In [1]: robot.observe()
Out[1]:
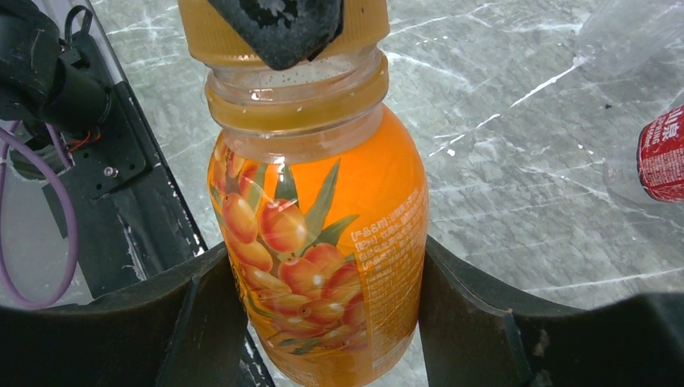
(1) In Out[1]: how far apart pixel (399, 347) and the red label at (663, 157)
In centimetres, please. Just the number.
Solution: 27.3
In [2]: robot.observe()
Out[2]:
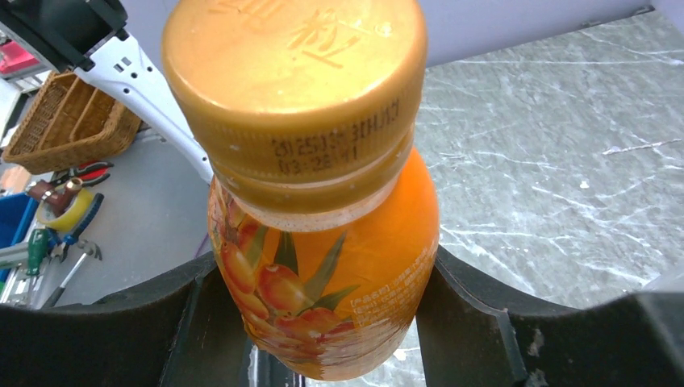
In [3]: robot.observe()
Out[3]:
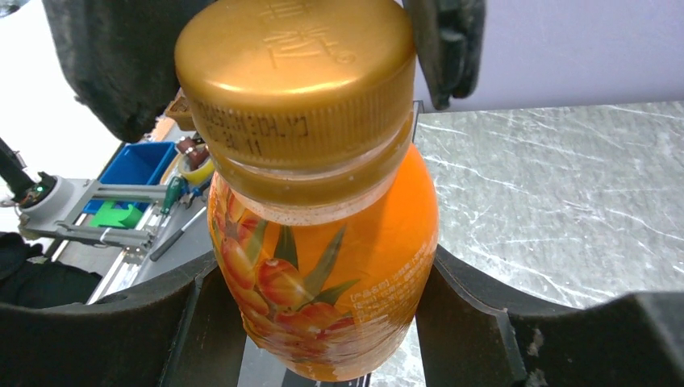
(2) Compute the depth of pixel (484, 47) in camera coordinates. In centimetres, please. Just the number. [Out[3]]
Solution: 61.9
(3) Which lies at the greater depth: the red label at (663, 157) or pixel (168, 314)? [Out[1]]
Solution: red label at (663, 157)
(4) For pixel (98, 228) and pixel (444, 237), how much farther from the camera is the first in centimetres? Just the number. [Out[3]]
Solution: 22.8
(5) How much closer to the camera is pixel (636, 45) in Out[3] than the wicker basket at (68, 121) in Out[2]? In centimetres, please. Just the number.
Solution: 25.8
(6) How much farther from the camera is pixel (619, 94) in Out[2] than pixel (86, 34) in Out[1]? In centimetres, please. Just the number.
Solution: 15.8
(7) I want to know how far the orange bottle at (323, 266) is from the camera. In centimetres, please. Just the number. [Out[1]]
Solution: 7.7
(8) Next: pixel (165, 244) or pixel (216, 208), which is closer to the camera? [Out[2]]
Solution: pixel (216, 208)
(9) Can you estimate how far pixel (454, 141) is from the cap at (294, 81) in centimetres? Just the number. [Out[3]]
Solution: 66.4
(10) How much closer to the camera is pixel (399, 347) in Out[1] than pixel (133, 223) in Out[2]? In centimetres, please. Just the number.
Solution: 54.5
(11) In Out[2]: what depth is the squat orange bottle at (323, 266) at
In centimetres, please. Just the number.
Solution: 7.2
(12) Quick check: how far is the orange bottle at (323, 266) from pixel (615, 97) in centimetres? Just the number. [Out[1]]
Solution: 39.1
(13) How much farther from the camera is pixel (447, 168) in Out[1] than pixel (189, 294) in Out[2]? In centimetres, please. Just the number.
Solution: 26.0
